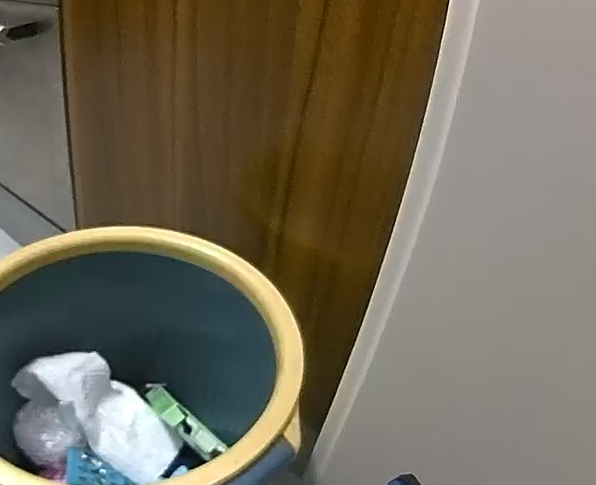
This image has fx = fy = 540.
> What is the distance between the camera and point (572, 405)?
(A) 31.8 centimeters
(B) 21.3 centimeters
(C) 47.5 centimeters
B
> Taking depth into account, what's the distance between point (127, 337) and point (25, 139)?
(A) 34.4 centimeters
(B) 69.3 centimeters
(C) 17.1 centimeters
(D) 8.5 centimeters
A
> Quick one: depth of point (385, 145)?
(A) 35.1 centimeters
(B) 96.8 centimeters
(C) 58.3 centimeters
A
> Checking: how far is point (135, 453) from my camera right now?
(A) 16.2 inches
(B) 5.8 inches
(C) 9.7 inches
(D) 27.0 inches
A
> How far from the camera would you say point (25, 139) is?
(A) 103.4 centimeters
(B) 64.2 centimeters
B
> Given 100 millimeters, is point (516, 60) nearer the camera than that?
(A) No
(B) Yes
A
